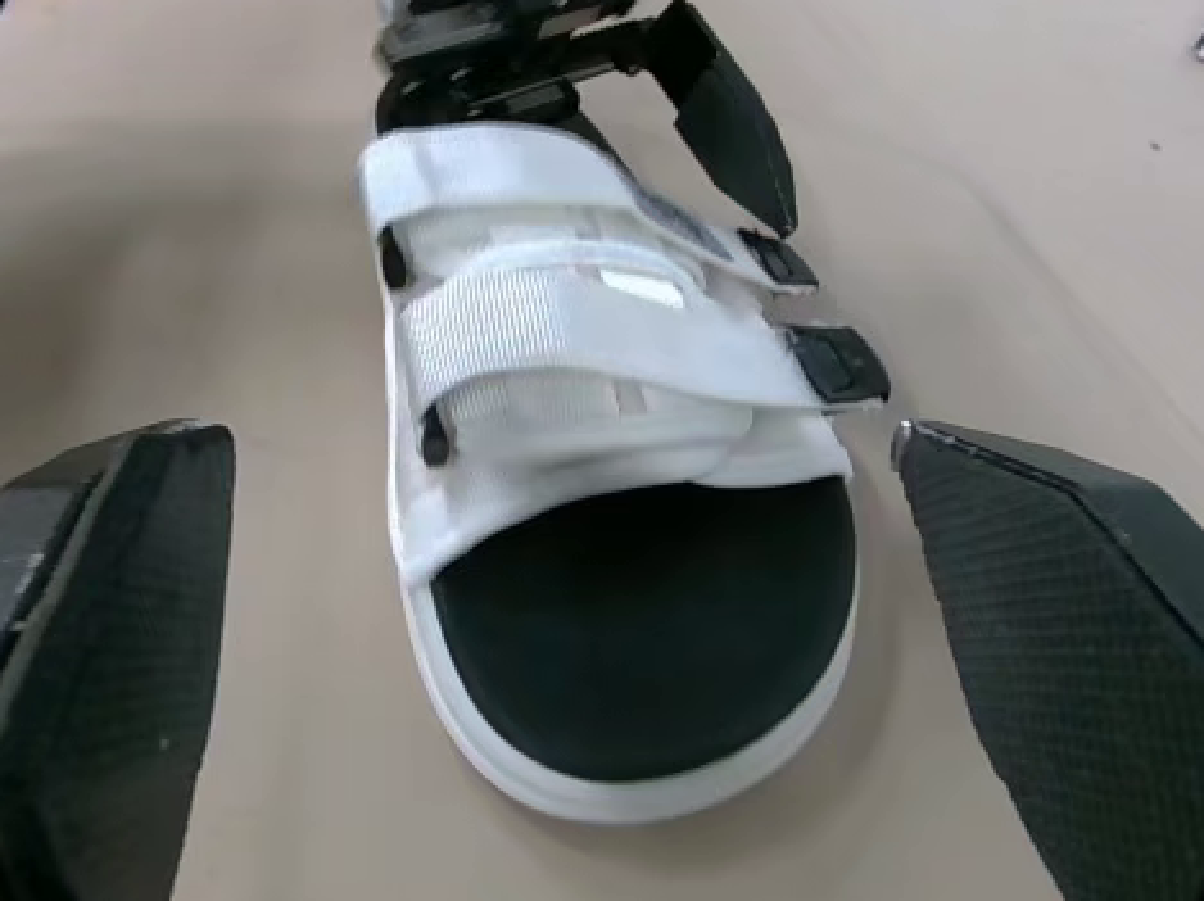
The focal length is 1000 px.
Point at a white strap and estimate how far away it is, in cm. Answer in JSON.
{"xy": [424, 170], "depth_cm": 22.2}
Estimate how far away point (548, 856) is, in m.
0.17
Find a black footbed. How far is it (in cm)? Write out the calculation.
Pixel: (635, 632)
Opposite edges: (458, 671), (854, 592)
Apparent size = √((854 - 458)² + (671 - 592)²) = 404 px
Physical size ≈ 8.0 cm
Distance from the camera = focal length × physical size / apparent size = 1000 × 8.0 / 404 = 19.8 cm
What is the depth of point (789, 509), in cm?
21.0
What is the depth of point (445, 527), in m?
0.19
